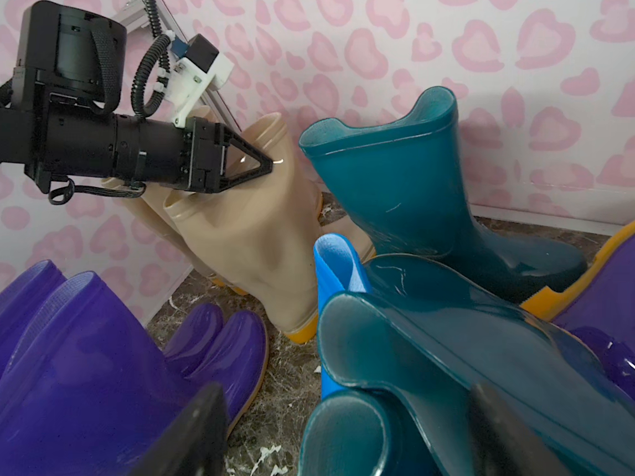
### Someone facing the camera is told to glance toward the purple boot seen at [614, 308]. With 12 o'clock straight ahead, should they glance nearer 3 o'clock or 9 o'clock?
9 o'clock

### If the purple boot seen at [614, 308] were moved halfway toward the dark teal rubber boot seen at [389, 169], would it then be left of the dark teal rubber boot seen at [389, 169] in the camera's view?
no

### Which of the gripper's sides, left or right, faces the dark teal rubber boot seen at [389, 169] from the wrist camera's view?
right

